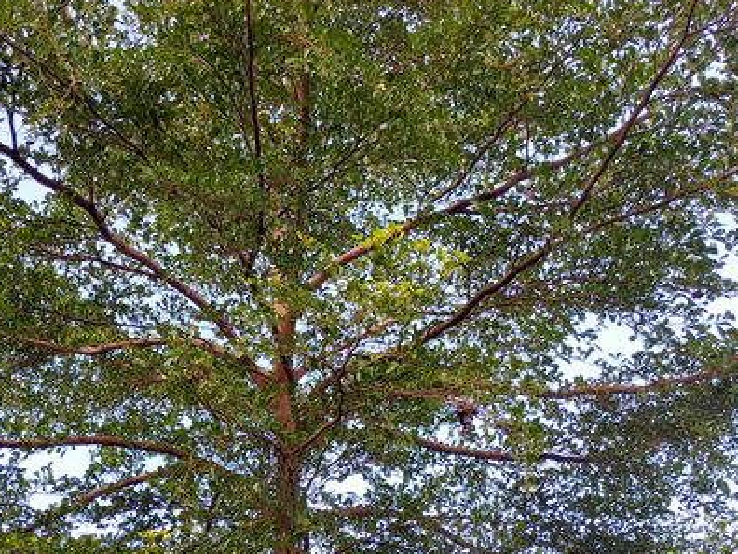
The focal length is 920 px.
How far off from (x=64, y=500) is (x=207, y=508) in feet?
5.04

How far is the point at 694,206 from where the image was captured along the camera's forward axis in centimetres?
693

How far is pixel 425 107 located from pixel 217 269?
7.48ft

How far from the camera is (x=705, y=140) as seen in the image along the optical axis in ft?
21.1

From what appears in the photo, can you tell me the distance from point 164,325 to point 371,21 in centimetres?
436

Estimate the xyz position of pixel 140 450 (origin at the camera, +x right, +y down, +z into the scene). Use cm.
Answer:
(-229, 174, 904)

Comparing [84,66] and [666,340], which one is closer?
[84,66]

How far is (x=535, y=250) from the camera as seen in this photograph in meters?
7.27

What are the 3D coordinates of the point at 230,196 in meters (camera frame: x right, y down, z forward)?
(-1.07, -0.62, 6.99)

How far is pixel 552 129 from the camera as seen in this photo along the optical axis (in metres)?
7.62

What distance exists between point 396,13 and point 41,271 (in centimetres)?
456

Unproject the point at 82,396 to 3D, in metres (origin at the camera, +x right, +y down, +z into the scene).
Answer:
(-2.80, 1.17, 8.77)

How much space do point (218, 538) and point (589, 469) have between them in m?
3.89

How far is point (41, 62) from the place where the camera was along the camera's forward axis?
22.4 ft

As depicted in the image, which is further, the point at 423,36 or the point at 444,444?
the point at 444,444

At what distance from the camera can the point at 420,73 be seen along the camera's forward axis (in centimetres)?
809

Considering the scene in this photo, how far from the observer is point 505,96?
24.5ft

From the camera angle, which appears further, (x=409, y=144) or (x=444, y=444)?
(x=444, y=444)

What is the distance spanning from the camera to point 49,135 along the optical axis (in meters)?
7.48

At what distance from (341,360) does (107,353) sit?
9.07 feet

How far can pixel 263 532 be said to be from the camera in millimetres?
7397
